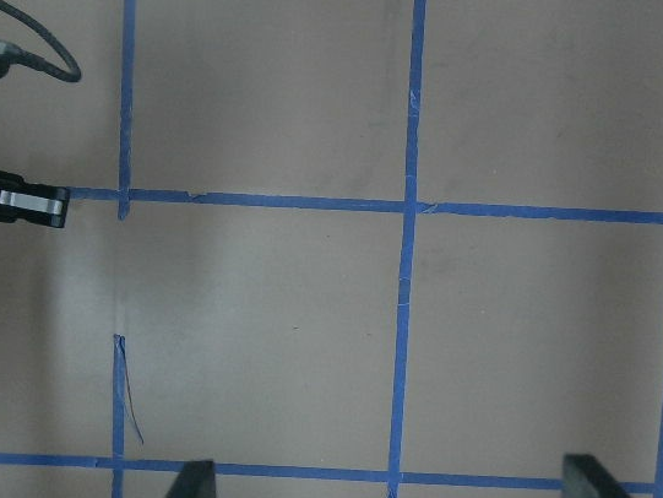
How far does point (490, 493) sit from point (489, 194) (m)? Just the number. 0.265
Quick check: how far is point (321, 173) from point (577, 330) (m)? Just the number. 0.261
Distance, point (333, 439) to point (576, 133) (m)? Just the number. 0.337
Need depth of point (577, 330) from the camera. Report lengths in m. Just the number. 0.490
